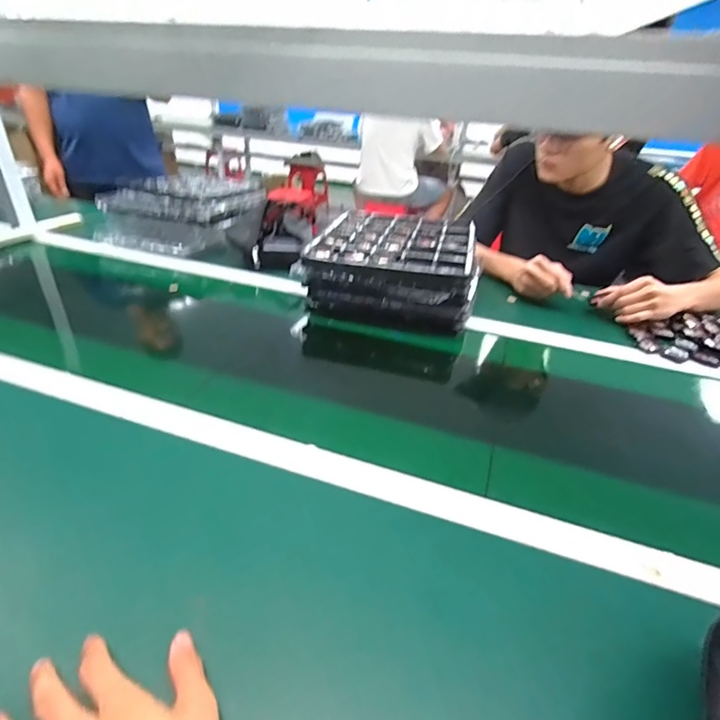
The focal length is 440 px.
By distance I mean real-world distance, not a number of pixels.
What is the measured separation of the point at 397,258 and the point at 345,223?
0.246 m

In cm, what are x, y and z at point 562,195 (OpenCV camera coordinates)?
(50.7, -41.3, 110.7)

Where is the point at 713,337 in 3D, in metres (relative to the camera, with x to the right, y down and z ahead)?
(0.671, -0.043, 0.840)

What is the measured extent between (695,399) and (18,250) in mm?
1547

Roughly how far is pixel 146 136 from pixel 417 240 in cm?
138.3

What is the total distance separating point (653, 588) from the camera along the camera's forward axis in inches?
16.09

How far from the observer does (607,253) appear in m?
1.202

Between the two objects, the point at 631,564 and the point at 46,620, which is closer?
the point at 46,620

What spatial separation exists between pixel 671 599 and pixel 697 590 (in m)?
0.032

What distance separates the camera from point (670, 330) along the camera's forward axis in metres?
0.853

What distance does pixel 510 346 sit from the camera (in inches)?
31.36

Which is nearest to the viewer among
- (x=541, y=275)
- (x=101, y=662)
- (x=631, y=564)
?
(x=101, y=662)

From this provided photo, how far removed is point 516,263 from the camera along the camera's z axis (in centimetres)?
102.7

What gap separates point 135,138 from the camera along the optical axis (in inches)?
66.25

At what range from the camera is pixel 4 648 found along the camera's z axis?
0.348 m

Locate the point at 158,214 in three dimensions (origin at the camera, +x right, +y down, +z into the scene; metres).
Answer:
(-0.475, -0.343, 1.044)

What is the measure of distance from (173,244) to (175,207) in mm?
100

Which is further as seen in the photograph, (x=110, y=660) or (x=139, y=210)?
(x=139, y=210)

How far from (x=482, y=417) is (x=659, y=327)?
0.486 meters

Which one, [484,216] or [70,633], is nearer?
[70,633]

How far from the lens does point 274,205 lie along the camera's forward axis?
107.7cm

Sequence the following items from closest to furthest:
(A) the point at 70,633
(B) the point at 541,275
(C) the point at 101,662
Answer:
(C) the point at 101,662 → (A) the point at 70,633 → (B) the point at 541,275

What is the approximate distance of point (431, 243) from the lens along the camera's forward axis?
90.8cm
